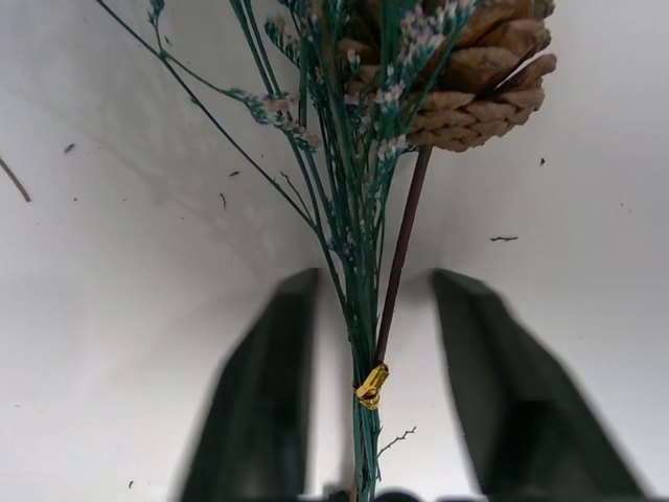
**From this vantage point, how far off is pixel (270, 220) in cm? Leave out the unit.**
9.9

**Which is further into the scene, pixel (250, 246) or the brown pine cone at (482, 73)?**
pixel (250, 246)

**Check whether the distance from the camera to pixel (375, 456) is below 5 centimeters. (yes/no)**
No

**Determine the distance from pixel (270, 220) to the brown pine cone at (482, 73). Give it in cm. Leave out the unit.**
5.5

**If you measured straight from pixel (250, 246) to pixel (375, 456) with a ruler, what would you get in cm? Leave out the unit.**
6.7

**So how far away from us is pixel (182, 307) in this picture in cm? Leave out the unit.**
10.6

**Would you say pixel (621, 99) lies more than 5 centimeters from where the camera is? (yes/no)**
Yes

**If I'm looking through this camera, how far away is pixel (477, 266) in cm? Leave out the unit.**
10.0

